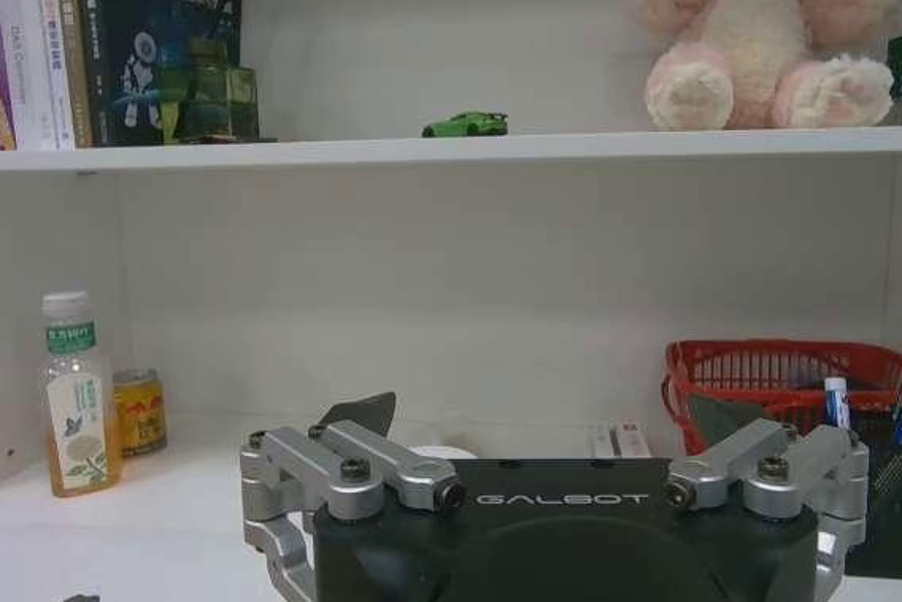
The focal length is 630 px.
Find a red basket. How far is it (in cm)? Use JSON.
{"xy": [802, 372], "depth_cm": 72.1}
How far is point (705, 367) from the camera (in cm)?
73.6
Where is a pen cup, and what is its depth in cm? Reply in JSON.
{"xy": [899, 485], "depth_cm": 47.0}
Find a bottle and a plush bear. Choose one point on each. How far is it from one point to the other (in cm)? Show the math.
Bottle: at (78, 391), depth ≈ 61.8 cm
Plush bear: at (761, 7), depth ≈ 57.1 cm
Gap in the image plane ≈ 75.5 cm
Depth gap = 61.8 - 57.1 = 4.7 cm
Total distance = √(gap in the image plane² + depth gap²) = √(75.5² + 4.7²) = 75.6 cm
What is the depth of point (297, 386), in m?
0.826
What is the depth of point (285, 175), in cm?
78.7
